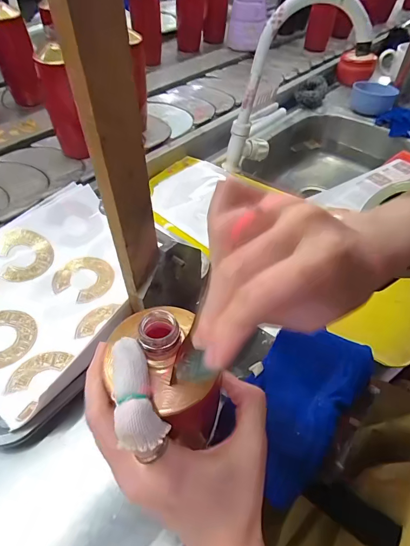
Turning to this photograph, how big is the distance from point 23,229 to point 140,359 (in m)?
0.40

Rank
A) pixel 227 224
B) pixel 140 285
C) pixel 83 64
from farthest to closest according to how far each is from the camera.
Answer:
pixel 140 285 > pixel 83 64 > pixel 227 224

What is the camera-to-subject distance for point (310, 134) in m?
0.91

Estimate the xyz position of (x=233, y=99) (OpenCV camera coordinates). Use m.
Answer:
(0.072, -0.445, 0.859)

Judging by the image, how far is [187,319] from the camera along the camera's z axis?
9.12 inches

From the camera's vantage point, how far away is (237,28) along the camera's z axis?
103.3cm

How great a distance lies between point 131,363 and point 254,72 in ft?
1.82

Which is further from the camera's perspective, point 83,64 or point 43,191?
point 43,191

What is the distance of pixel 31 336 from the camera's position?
0.41 m

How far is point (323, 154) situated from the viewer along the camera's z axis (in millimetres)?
902

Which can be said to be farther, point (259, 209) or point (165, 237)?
point (165, 237)

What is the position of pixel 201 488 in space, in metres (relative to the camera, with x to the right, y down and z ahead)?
(-0.002, 0.125, 0.189)

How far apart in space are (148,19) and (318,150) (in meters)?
0.58

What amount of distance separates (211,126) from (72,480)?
2.249 ft

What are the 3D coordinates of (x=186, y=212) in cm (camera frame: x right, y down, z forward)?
(-3.2, -10.4, 57.5)

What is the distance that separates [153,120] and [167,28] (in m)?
0.78

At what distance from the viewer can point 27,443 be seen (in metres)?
0.33

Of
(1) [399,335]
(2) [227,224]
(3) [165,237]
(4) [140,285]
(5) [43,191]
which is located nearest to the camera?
(2) [227,224]

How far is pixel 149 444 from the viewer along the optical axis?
0.17m

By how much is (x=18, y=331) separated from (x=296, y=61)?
112.8cm

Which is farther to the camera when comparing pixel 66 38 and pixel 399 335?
pixel 399 335

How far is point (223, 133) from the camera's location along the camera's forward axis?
0.80 meters

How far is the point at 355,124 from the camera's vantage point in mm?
889
